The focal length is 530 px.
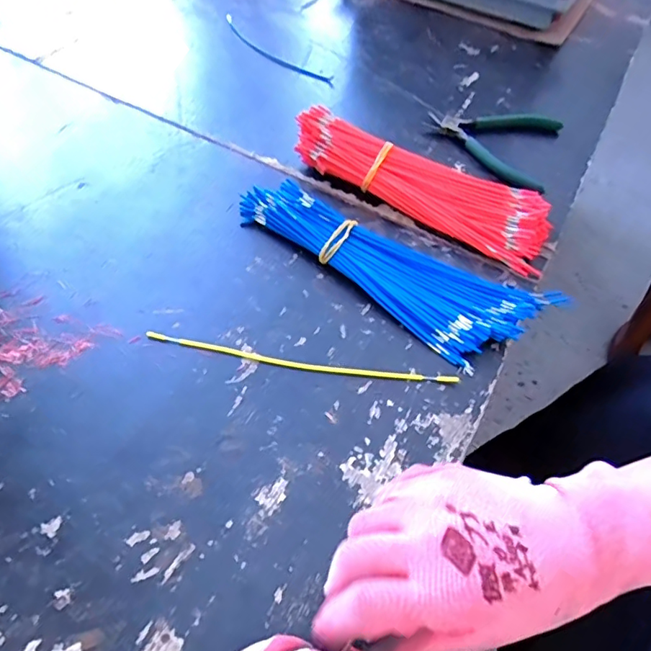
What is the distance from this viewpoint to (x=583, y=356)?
1089 mm

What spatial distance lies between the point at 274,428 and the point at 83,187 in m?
0.30

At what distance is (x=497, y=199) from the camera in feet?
1.55

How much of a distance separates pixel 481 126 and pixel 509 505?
0.46 metres

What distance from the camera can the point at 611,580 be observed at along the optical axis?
23.5 cm

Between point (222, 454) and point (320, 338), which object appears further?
point (320, 338)

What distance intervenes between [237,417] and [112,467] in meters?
0.08

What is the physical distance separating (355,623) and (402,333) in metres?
0.23

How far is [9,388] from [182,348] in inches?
4.59

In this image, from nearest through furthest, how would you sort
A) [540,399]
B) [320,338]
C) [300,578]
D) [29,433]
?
1. [300,578]
2. [29,433]
3. [320,338]
4. [540,399]

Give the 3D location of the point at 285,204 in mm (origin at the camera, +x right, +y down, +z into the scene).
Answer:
(-35, -105, 461)

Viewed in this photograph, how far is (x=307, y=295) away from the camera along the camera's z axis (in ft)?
1.42

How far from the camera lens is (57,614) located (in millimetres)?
285

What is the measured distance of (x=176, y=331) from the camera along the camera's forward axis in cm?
40.1

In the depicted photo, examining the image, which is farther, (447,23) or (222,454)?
(447,23)

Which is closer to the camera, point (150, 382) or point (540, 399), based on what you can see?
point (150, 382)

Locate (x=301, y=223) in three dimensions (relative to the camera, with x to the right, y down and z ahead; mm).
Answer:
(-20, -87, 452)

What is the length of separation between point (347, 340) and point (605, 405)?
262 millimetres

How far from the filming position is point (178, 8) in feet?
2.34

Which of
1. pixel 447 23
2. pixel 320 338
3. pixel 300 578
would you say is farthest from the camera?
pixel 447 23

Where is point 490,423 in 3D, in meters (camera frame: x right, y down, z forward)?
(0.311, 0.185, 1.001)

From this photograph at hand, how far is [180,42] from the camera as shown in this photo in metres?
0.67

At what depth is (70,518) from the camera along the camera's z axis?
315 mm
